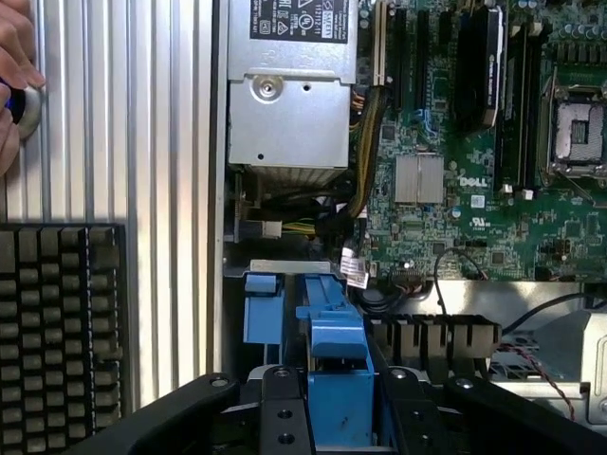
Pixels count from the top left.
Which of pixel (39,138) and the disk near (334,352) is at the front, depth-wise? the disk near (334,352)
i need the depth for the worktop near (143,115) 355mm
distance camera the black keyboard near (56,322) 329mm
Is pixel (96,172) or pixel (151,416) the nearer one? pixel (151,416)
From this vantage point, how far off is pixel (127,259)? 361mm
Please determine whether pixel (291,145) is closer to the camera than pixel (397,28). yes
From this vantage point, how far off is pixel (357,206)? 272mm
